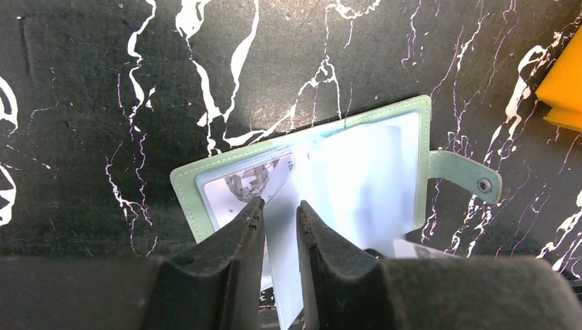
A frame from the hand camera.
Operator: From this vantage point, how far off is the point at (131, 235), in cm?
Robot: 17.0 cm.
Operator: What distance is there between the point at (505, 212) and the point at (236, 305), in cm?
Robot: 28.3 cm.
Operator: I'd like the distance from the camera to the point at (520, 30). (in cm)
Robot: 19.4 cm.
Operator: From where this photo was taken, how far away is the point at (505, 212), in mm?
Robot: 269 mm.
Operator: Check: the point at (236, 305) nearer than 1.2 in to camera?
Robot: No.
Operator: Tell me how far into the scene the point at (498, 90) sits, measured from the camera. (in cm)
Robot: 20.8 cm.
